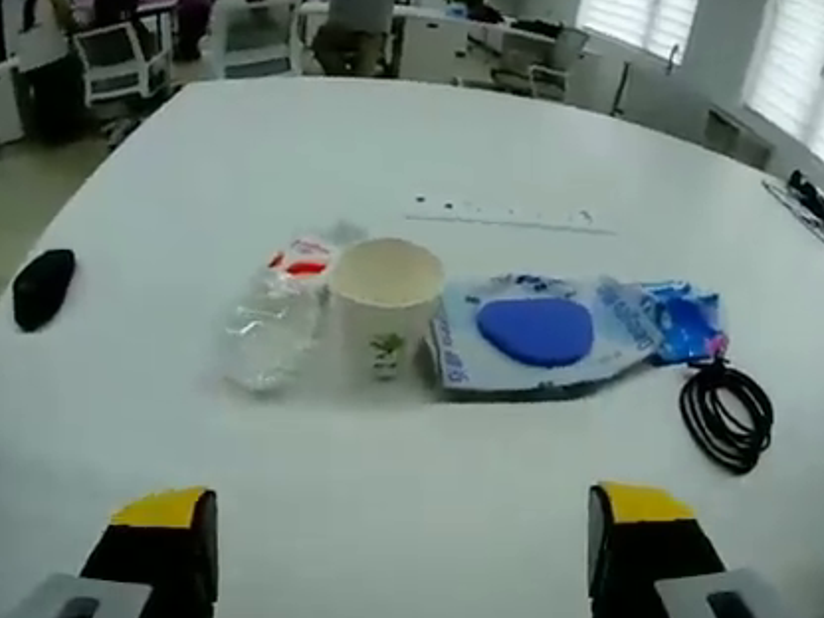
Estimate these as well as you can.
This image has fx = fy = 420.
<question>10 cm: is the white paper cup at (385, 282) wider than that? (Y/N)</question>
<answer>N</answer>
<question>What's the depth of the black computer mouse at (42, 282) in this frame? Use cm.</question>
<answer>28.8 cm</answer>
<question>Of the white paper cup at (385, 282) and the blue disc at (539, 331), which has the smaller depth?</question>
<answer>the white paper cup</answer>
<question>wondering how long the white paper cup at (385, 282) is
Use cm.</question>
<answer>9.5 cm</answer>
